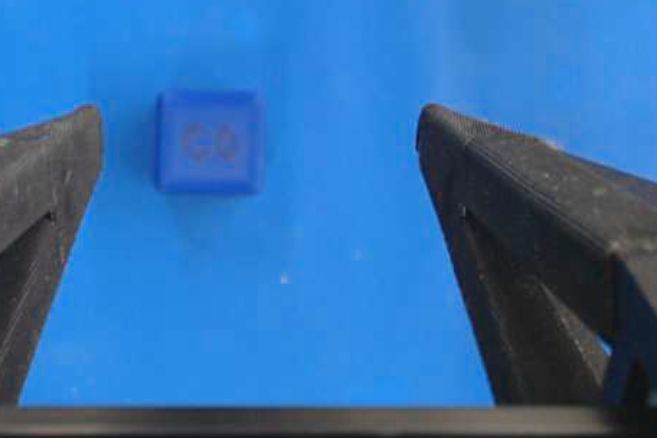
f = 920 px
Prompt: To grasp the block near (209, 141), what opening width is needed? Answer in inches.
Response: About 1.5 inches, judging by the image.

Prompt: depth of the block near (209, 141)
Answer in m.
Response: Estimated at 0.334 meters.

